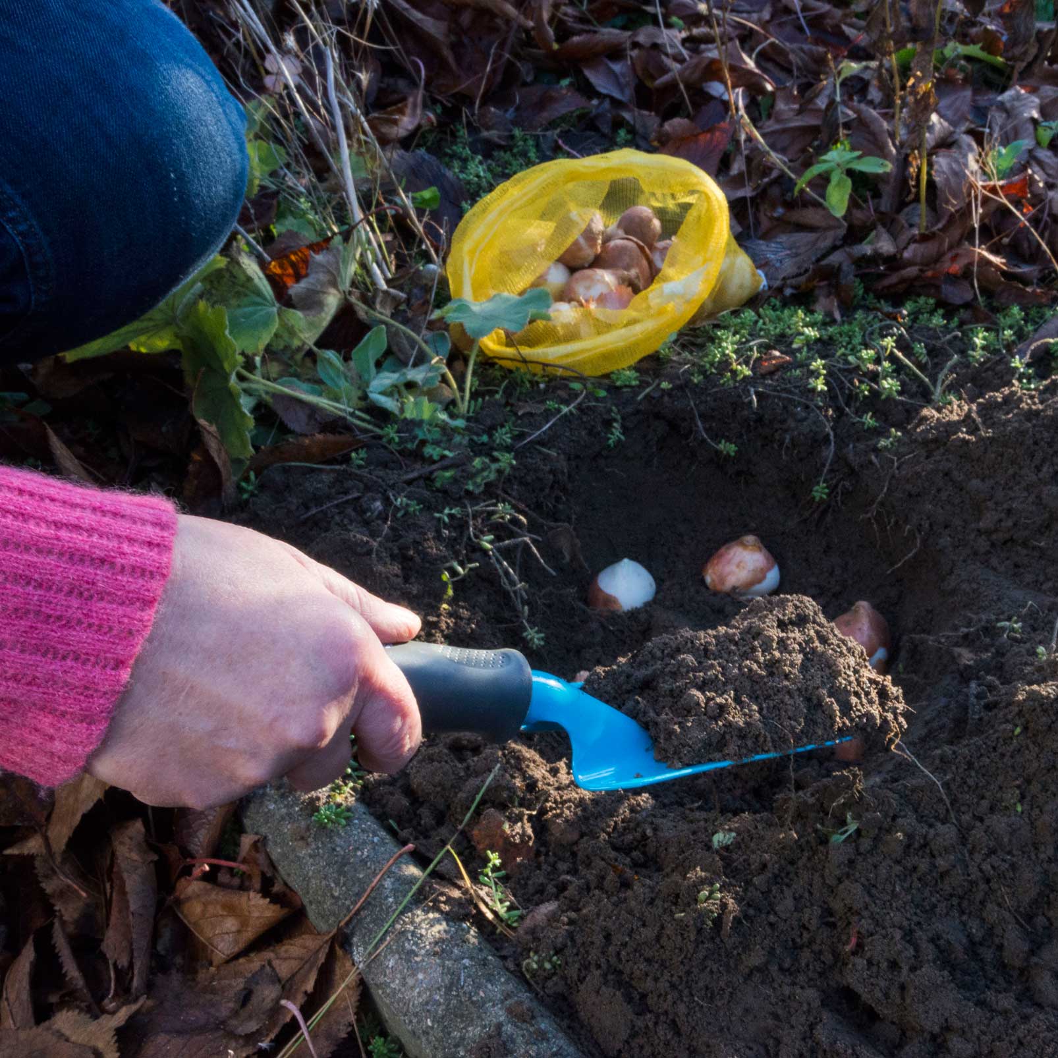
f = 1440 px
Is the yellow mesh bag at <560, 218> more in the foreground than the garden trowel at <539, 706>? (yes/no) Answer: No
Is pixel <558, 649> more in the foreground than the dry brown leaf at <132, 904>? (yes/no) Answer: No
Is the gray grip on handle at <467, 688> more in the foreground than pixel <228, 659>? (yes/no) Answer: No
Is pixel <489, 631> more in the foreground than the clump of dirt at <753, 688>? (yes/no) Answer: No
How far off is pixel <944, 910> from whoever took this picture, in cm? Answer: 62.4 centimeters or so.
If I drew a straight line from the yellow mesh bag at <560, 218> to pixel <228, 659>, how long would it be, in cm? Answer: Looks like 56.5 centimeters.
